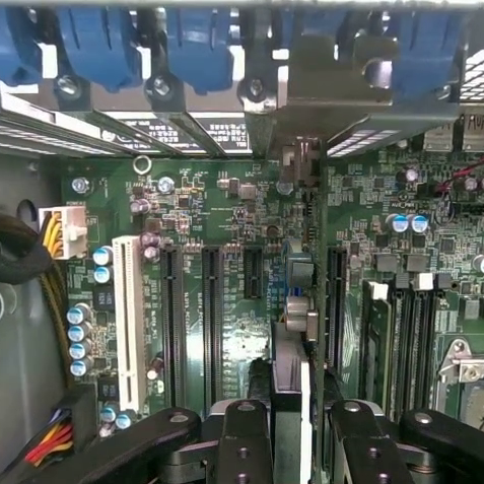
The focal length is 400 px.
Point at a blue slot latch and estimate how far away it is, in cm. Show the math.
Location: (108, 52)
Edge pixels: (66, 54), (132, 39)
Size in pixels = sqrt((132 - 66)**2 + (54 - 39)**2) = 68 px
Physical size ~ 1.2 cm
Depth = focal length * physical size / size in pixels = 400 * 1.2 / 68 = 7.1 cm
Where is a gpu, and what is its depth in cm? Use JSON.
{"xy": [288, 386], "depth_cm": 12.2}
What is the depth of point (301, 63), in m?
0.081
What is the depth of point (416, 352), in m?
0.207
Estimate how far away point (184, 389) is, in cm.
20.6
